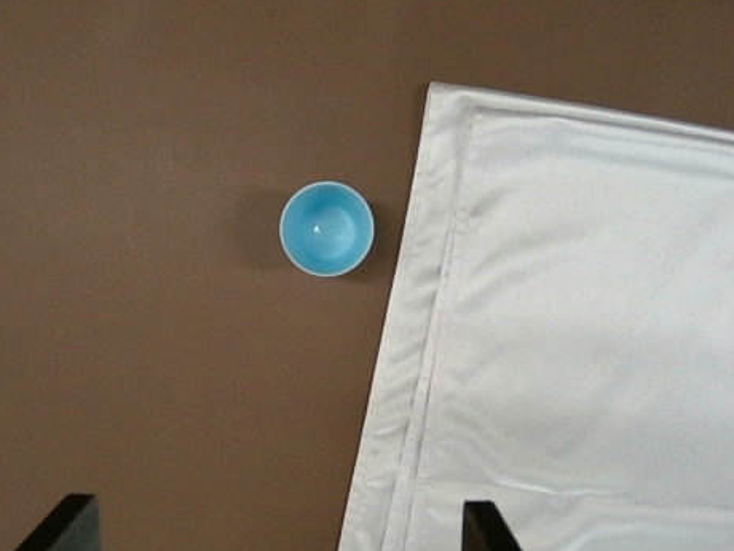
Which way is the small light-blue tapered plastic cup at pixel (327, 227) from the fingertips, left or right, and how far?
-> right by 0.016 meters
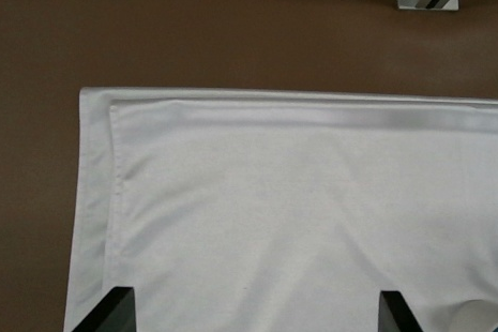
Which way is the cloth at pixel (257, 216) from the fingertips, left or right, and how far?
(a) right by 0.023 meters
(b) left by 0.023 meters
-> b
